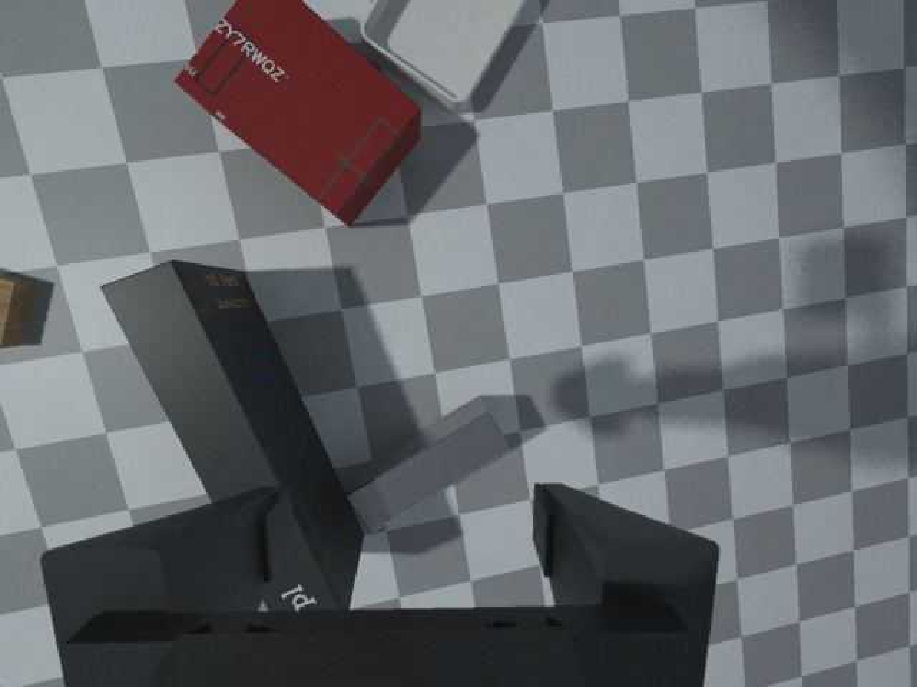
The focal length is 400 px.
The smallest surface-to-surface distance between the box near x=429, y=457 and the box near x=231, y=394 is 0.4 inches.
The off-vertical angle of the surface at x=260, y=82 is 90°.
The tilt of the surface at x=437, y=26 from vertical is 90°.
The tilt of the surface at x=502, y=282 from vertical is 90°.
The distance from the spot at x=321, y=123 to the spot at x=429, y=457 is 6.5 inches.
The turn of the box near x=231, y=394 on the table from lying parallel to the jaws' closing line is 69°.
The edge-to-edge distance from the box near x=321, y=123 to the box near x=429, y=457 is 4.7 inches.
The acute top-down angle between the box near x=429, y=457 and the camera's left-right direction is 29°.
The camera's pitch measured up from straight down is 9°.
